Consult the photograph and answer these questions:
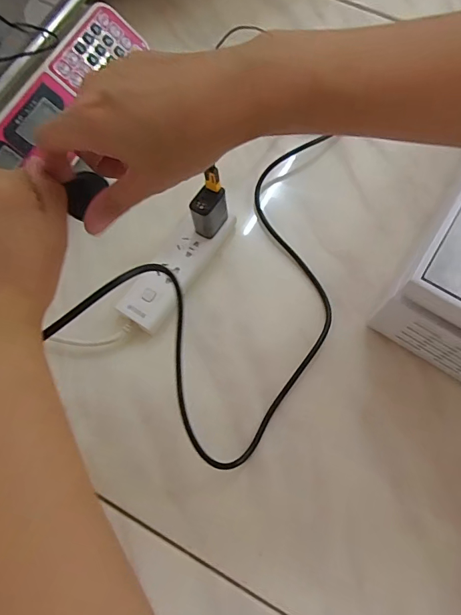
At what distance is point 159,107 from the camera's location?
20.6 cm

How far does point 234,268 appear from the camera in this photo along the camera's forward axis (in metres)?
0.514

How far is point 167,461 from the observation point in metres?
0.452

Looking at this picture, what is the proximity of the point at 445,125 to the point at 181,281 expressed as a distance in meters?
0.326

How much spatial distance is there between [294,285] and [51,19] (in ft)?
1.418

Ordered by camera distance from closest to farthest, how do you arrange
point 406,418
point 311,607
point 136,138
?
1. point 136,138
2. point 311,607
3. point 406,418

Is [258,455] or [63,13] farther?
[63,13]

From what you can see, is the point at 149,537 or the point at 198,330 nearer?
the point at 149,537

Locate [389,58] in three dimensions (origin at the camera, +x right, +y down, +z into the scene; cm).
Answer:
(7.4, -11.6, 19.6)

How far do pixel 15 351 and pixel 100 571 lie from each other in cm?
10.7

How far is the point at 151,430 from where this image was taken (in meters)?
0.467

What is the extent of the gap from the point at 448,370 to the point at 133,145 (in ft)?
1.302

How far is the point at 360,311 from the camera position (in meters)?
0.499

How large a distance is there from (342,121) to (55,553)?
9.43 inches

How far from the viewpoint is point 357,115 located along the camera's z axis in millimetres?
209

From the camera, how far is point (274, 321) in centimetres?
50.1

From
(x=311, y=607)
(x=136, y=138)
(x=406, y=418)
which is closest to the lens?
(x=136, y=138)

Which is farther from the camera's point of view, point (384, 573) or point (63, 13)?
point (63, 13)

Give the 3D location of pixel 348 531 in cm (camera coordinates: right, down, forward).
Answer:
(12.1, 22.9, 43.1)

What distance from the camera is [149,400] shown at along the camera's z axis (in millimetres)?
475

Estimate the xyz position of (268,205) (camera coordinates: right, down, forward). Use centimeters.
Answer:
(4.8, -12.9, 53.1)

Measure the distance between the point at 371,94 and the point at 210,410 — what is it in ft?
1.130

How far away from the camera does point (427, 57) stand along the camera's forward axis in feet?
0.636
